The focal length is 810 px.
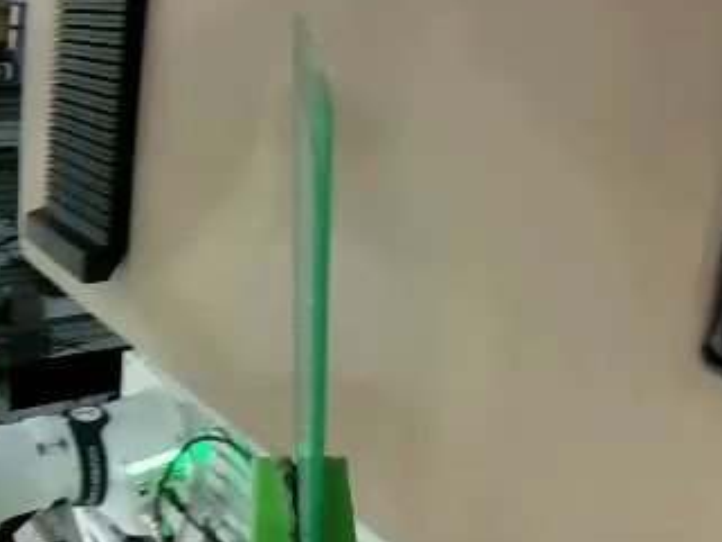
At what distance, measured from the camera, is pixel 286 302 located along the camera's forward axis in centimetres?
57.8

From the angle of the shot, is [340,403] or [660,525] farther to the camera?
[340,403]

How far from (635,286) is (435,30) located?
186 mm

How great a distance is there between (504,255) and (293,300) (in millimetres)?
191

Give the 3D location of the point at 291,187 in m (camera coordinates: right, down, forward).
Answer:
(-0.048, -0.058, 0.561)

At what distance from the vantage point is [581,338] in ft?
1.300

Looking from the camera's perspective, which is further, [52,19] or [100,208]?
[52,19]

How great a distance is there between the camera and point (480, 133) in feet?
1.425

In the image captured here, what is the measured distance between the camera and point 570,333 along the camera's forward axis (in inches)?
15.75

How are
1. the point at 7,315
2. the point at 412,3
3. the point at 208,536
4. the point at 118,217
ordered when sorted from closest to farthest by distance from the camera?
1. the point at 412,3
2. the point at 118,217
3. the point at 208,536
4. the point at 7,315

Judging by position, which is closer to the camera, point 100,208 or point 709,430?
point 709,430

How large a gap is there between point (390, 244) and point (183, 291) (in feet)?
0.860

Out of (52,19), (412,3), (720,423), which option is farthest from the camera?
(52,19)

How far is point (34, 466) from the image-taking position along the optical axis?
0.876 metres

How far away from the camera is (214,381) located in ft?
2.172

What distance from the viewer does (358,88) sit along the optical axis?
502 mm

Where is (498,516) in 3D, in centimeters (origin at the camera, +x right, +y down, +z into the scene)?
(8.0, 13.9, 44.4)

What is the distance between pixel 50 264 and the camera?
94.7 cm

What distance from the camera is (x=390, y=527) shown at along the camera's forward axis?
51.1 centimetres

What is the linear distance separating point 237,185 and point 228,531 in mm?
517

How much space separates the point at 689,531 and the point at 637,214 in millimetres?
152

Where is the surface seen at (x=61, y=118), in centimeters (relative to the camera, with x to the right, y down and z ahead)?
(-31.7, -16.5, 81.3)

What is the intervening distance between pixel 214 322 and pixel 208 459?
1.178ft
